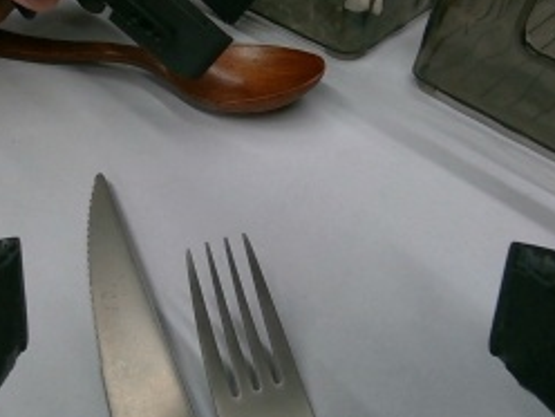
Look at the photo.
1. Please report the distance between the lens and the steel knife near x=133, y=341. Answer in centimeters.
13.3 centimeters
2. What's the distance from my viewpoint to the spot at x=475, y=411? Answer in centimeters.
12.8 centimeters
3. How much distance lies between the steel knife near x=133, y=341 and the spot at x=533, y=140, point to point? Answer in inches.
6.1 inches
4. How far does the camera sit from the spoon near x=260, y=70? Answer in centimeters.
19.3 centimeters
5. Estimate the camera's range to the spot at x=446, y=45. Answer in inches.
7.6 inches
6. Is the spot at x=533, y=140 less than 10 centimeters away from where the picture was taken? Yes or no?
No
